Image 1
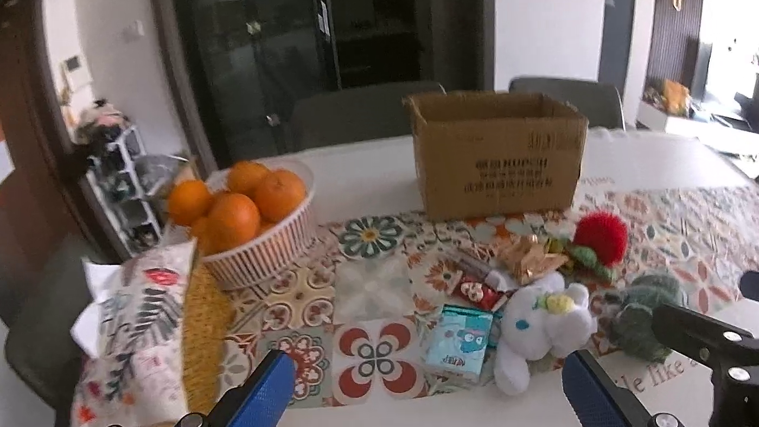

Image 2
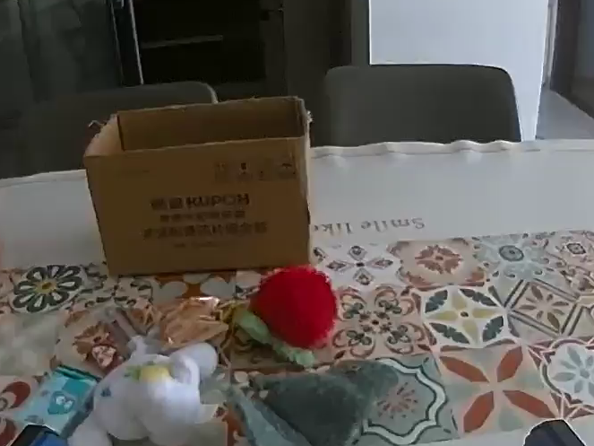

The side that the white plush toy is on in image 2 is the left.
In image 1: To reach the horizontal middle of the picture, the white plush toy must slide left.
